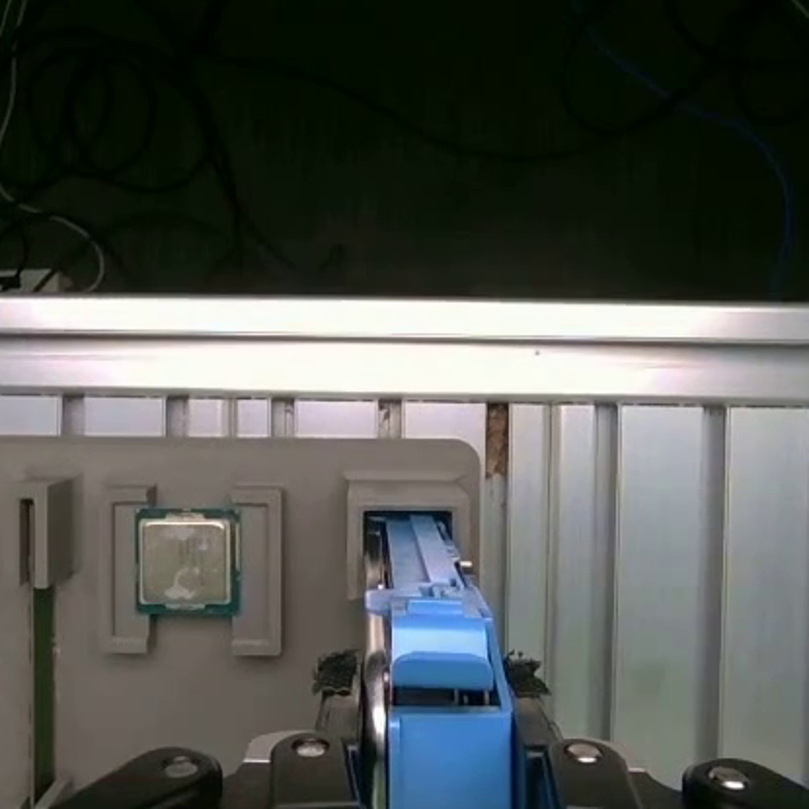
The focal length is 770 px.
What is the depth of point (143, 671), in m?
0.281
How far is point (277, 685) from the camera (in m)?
0.279
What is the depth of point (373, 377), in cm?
28.8
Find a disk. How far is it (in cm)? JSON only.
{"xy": [437, 671], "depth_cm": 13.4}
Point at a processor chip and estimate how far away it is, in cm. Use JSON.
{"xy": [188, 558], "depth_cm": 26.9}
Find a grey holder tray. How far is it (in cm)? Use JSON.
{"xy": [307, 466], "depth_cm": 28.0}
